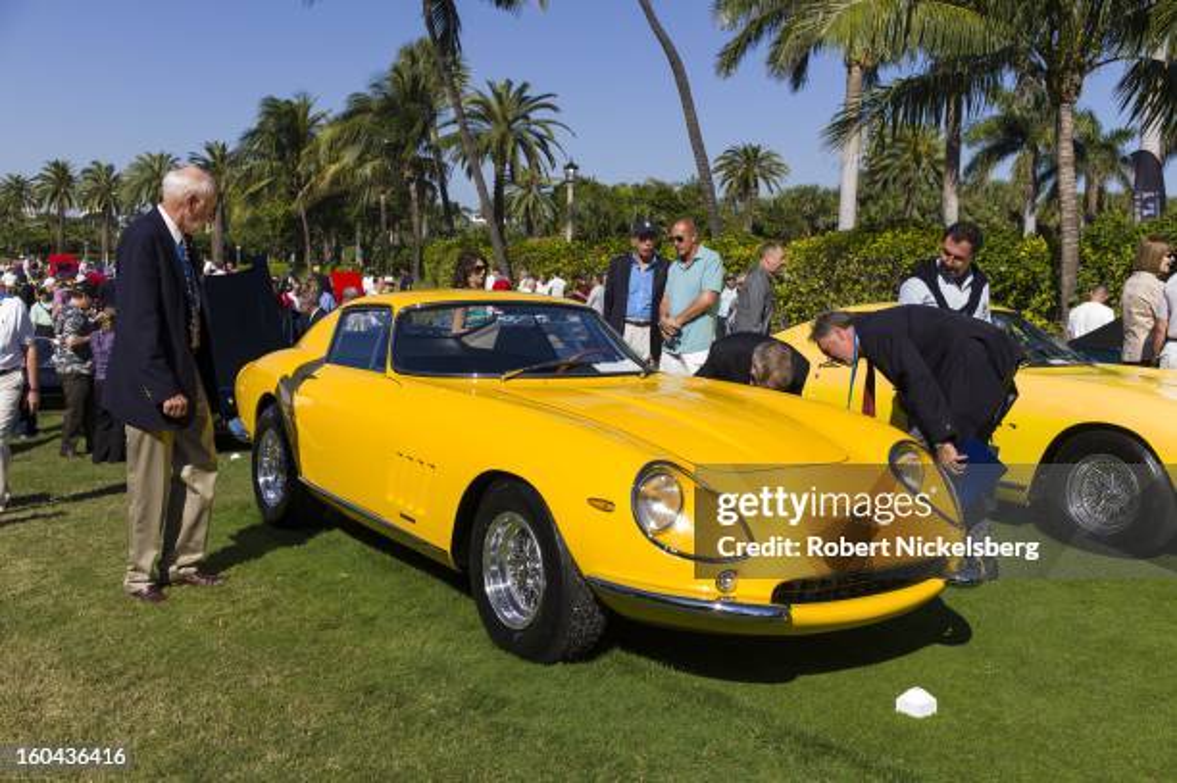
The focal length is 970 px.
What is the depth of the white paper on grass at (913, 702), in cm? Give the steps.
Edge pixels: (894, 704), (938, 704)
True span ≈ 15.7 cm
Apparent span = 938 - 894 = 44 px
Distance = focal length × true span / apparent span = 970 × 15.7 / 44 = 346.1 cm
